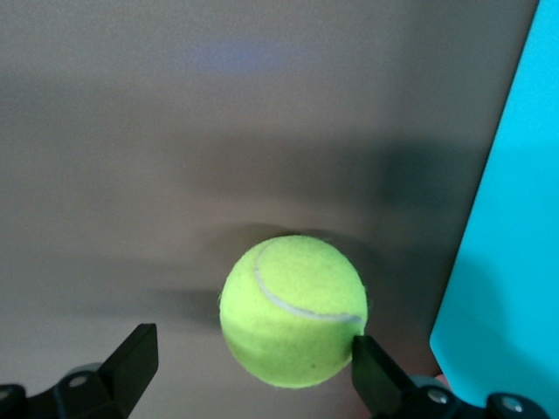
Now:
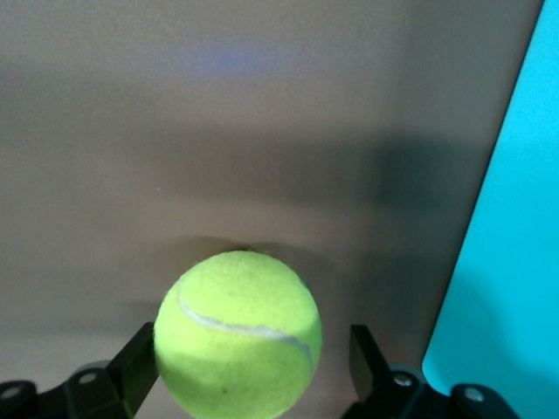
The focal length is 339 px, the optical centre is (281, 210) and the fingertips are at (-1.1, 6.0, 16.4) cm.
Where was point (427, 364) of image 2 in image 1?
[434, 348]
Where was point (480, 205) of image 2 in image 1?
[479, 201]
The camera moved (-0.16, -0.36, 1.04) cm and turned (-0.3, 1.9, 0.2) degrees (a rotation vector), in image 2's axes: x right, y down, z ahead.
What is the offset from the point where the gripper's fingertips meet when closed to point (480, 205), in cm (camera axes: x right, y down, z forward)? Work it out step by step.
Same point in image 1: (479, 201)
Lens distortion: small
Without the rotation = (479, 201) rotated by (0.3, -1.9, -0.2) degrees = (464, 199)
Disparity in x = 464 − 480 = -16 px
Pixels from centre = 464 − 281 = 183 px
Depth = (focal length × move right − pixels from centre × move ahead) ÷ disparity = (339 × (-0.16) − 183 × 1.04) ÷ (-16) = (-54.24 − 190.32) ÷ (-16) = -244.56 ÷ (-16) = 15.3 cm
Right of the camera = (x − centre x) × depth ÷ focal length = (480 − 281) × 15.3 ÷ 339 = 9.0 cm
Down from the camera = (y − centre y) × depth ÷ focal length = (205 − 210) × 15.3 ÷ 339 = -0.2 cm
From the fingertips = (right, down, depth) − fingertips = (9.0, -0.2, 15.3) − (-1.1, 6.0, 16.4) = (10.1, -6.2, -1.1) cm
Between the fingers? no
